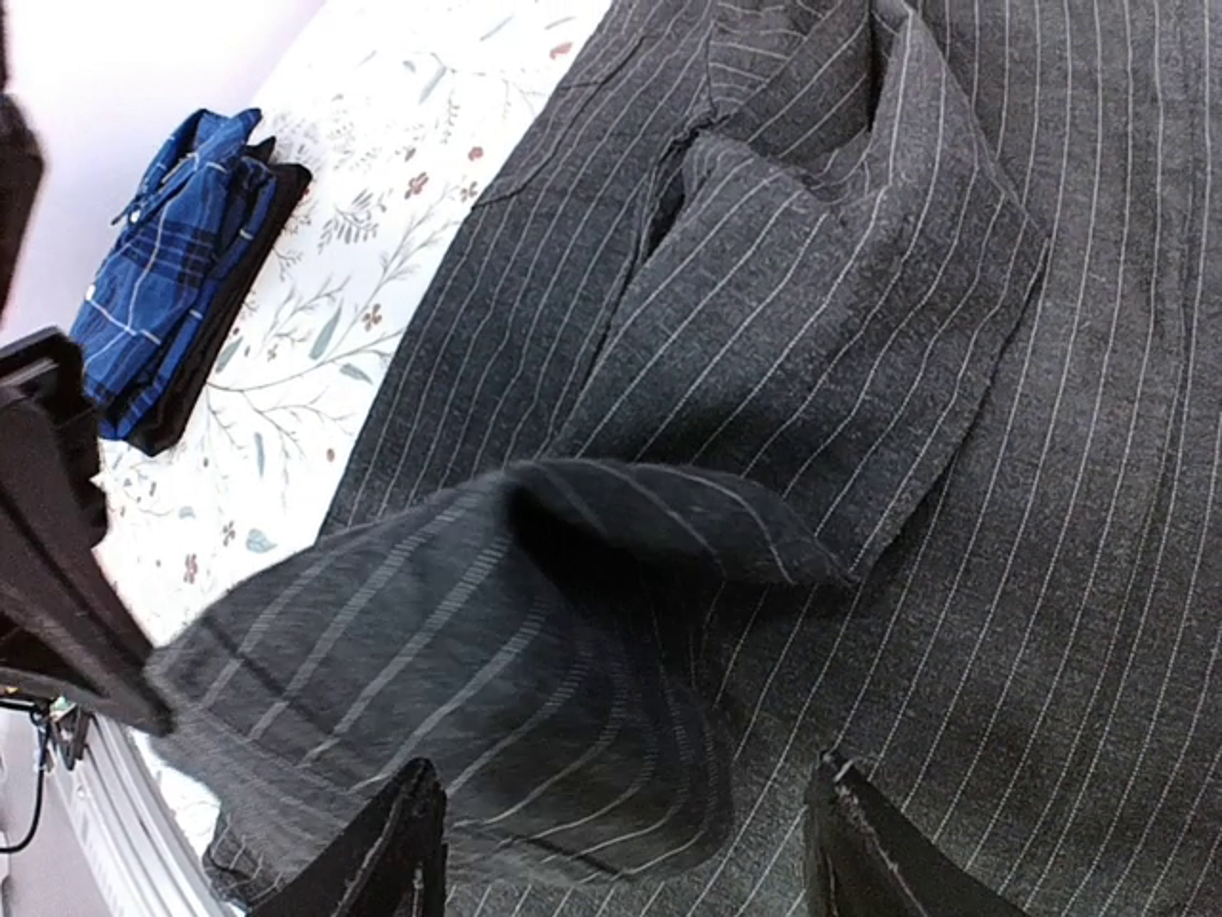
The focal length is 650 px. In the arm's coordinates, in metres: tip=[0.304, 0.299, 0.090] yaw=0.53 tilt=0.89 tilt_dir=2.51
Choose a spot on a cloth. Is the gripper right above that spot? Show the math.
Cloth: at (999, 463)
Where the gripper would land: (754, 741)
Gap right in the picture ≈ 0.073 m
Gap up in the picture ≈ 0.065 m
Picture right, in the arm's axes = (cos(yaw), sin(yaw)) = (cos(0.53), sin(0.53)) = (0.863, 0.506)
Picture up, in the arm's axes = (-sin(yaw), cos(yaw)) = (-0.506, 0.863)
Move = gap right · picture right + gap up · picture up = 0.073 · (0.863, 0.506) + 0.065 · (-0.506, 0.863) = (0.030, 0.093) m
Goal = tip + move = (0.304, 0.299) + (0.030, 0.093) = (0.334, 0.392) m
Length of the move = √(0.030² + 0.093²) = 0.098 m
Lined up (within 0.02 m)? 0.098 ≥ 0.02, so no
